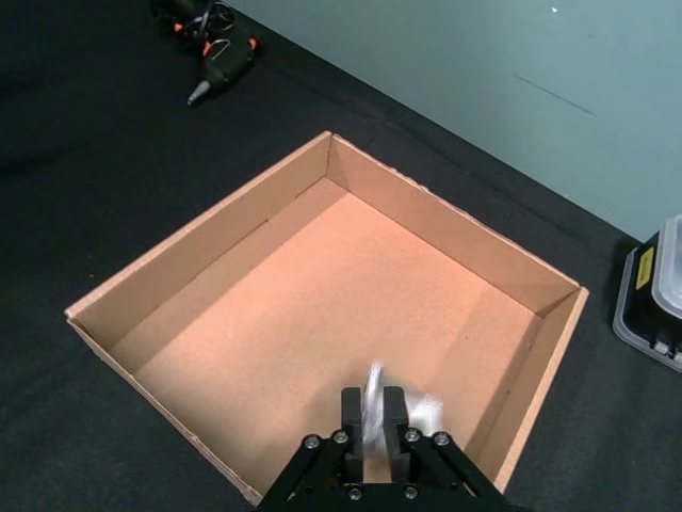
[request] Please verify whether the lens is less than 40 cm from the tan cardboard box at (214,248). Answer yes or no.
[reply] Yes.
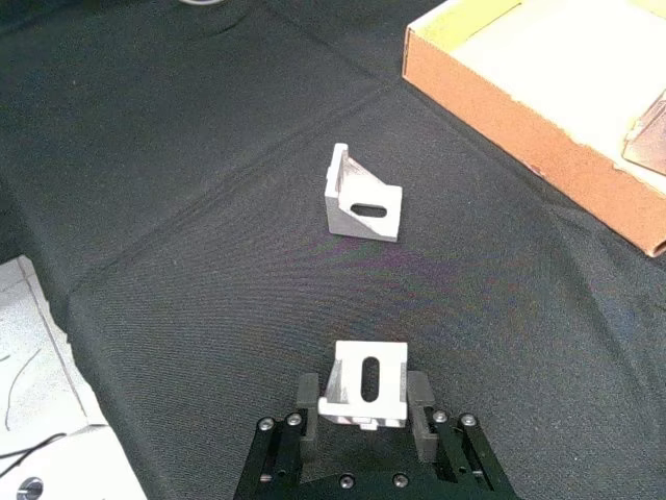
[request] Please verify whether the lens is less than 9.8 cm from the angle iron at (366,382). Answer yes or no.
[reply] No.
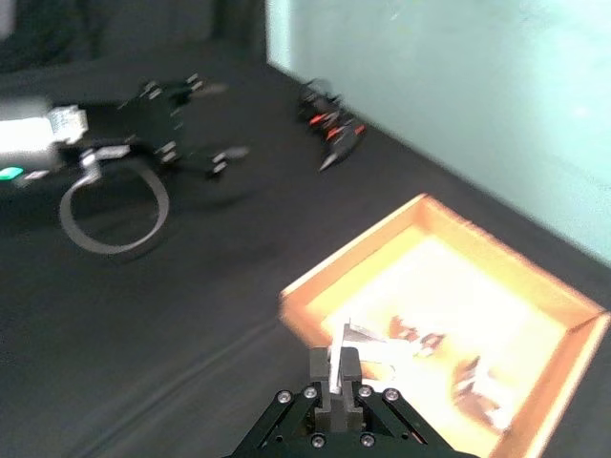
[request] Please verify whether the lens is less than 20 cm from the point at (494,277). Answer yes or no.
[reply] No.
